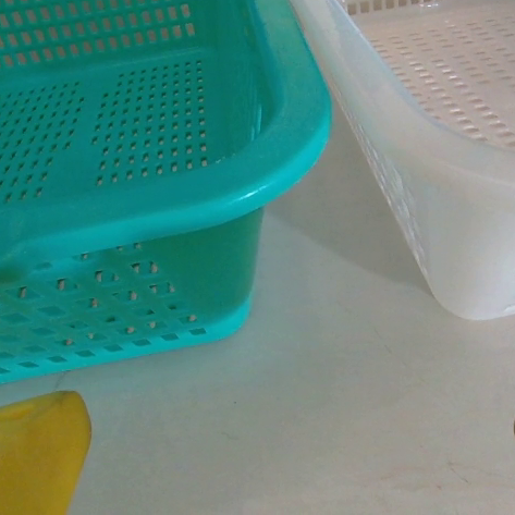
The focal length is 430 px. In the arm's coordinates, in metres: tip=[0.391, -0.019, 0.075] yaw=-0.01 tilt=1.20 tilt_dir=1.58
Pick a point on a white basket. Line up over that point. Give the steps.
White basket: pixel (511, 156)
Where the gripper would land: (315, 488)
Gap right in the image ~ 0.042 m
Gap up in the image ~ 0.025 m
Image right, in the arm's axes = (cos(yaw), sin(yaw)) = (cos(-0.01), sin(-0.01)) = (1.000, -0.010)
Image up, in the arm's axes = (-sin(yaw), cos(yaw)) = (0.010, 1.000)
Move = gap right * image right + gap up * image up = 0.042 * (1.000, -0.010) + 0.025 * (0.010, 1.000) = (0.042, 0.025) m
Target = tip + move = (0.391, -0.019) + (0.042, 0.025) = (0.433, 0.006) m
Distance to move = sqrt(0.042**2 + 0.025**2) = 0.049 m
Lined up to begin with (within 0.02 m)? 0.049 >= 0.02, so no
